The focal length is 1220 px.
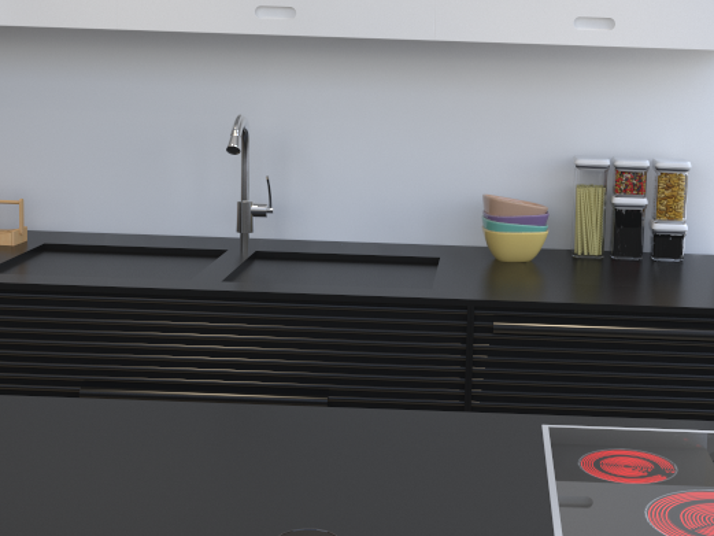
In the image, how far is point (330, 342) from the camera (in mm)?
3240

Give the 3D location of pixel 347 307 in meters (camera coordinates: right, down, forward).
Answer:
(-0.02, 0.10, 3.22)

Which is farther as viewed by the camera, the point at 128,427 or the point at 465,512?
the point at 128,427

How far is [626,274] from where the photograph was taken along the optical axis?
3.52 metres

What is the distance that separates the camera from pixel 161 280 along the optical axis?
336 centimetres

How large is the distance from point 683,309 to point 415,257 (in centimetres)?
94

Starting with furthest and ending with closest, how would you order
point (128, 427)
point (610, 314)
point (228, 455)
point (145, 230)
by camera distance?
point (145, 230) → point (610, 314) → point (128, 427) → point (228, 455)

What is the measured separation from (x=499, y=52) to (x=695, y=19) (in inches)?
26.5

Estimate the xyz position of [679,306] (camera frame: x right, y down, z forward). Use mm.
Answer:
(838, 102, 3117)

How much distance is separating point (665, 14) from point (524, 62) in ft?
1.81

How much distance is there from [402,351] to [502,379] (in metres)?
0.27

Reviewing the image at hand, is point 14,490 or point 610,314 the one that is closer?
point 14,490

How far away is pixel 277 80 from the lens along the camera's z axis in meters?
3.94

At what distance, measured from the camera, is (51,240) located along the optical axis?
3.93m

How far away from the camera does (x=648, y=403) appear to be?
318cm

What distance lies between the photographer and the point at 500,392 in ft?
10.5

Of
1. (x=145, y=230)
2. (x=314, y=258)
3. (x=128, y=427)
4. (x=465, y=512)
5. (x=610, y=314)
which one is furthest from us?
(x=145, y=230)

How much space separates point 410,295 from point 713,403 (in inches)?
33.4

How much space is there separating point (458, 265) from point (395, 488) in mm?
1807

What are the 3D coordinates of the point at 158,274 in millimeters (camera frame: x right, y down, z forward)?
(-556, 16, 3518)

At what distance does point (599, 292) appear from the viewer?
3270mm

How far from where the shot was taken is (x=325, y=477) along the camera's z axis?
1917 millimetres

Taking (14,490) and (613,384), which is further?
(613,384)
